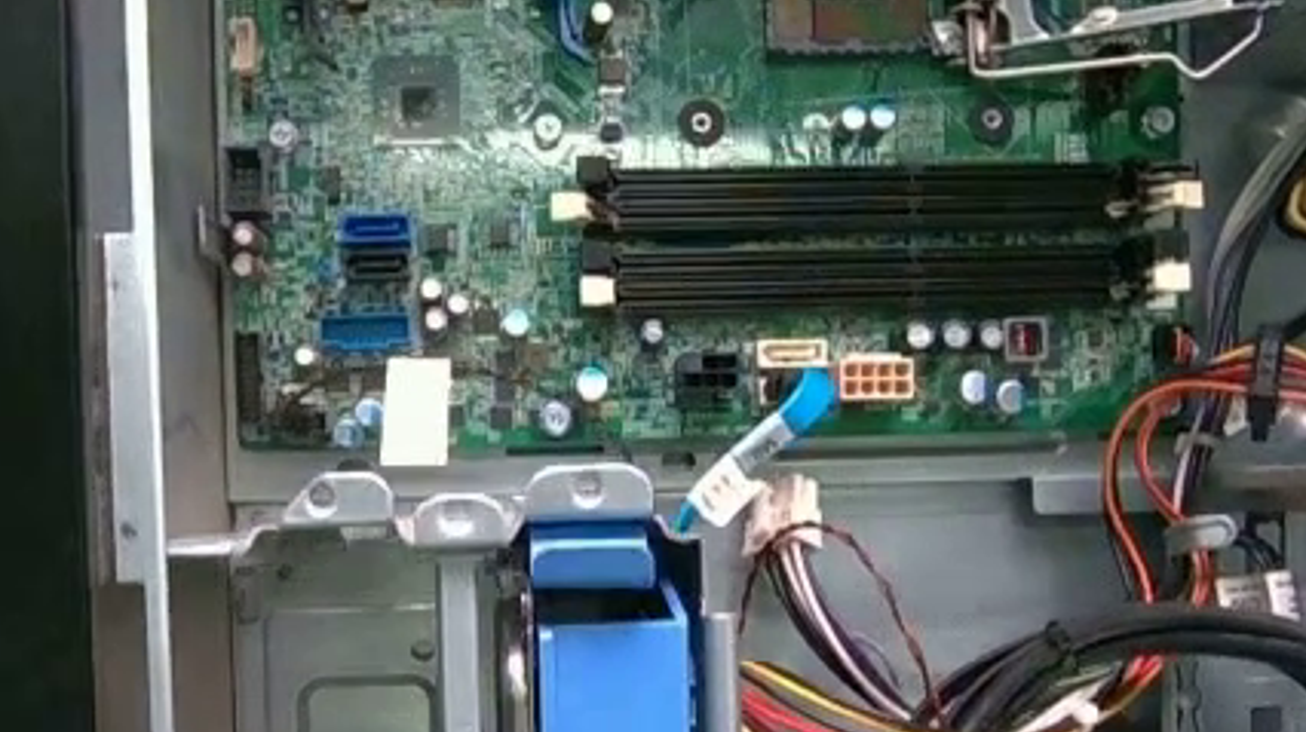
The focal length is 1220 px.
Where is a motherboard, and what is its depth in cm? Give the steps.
Location: (605, 117)
Edge pixels: (225, 117), (1178, 117)
Size in pixels = 1178 - 225 = 953 px
Real size ≈ 24.5 cm
Distance from the camera = focal length × real size / size in pixels = 1220 × 24.5 / 953 = 31.4 cm
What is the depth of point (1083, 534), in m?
0.33
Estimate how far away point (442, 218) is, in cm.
30.8
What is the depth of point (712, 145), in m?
0.31
